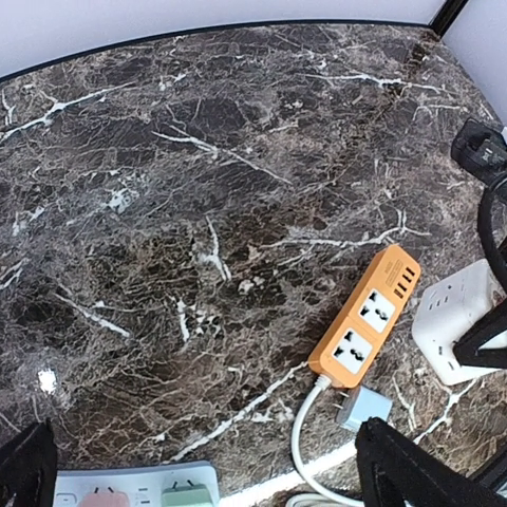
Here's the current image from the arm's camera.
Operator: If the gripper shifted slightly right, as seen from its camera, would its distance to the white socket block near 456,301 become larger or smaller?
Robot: smaller
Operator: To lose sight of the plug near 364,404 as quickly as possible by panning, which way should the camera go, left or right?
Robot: left
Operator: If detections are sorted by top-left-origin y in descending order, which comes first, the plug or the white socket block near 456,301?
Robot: the plug
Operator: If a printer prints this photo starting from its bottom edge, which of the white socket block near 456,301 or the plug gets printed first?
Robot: the plug
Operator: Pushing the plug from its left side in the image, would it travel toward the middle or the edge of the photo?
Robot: the edge
